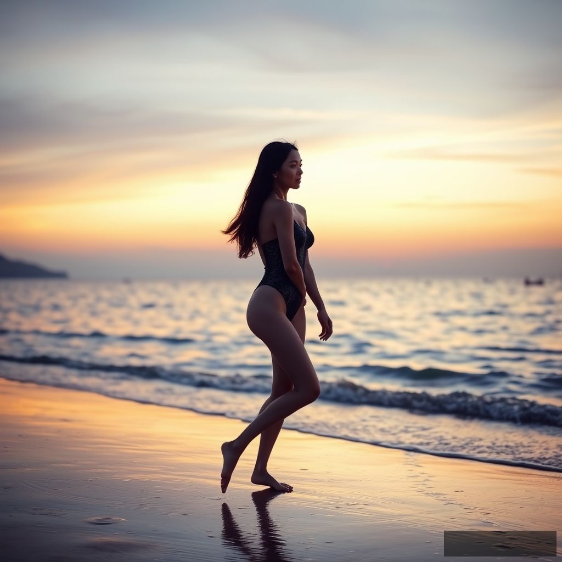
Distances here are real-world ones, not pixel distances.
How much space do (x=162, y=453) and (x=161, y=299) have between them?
49929mm

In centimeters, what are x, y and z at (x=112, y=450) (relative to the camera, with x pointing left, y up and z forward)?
(143, -143, 540)

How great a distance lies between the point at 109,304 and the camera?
4575cm

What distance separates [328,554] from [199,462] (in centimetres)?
224

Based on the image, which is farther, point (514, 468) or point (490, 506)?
point (514, 468)

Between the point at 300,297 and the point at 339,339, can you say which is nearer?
the point at 300,297

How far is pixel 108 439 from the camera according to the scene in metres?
5.88

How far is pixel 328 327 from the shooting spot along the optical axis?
443cm

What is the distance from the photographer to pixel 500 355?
1608 centimetres

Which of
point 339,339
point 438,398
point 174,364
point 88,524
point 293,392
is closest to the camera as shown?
point 88,524

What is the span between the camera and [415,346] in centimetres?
1812

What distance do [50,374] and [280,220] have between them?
9.65m

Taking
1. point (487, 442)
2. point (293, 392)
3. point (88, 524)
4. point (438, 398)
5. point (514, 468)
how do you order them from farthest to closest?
point (438, 398)
point (487, 442)
point (514, 468)
point (293, 392)
point (88, 524)

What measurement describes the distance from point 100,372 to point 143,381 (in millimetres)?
1706

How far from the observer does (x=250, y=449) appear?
19.0 feet

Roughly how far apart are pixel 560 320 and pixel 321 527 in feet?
85.9

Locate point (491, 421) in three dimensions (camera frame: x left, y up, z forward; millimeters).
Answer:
(-2592, -1734, 7852)

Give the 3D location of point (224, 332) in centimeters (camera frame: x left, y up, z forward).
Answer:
(205, -187, 2303)

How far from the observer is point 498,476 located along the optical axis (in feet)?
16.3

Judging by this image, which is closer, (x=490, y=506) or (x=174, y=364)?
(x=490, y=506)

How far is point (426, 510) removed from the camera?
3.87 m

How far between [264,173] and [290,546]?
7.35ft

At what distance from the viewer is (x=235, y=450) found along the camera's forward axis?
4160mm
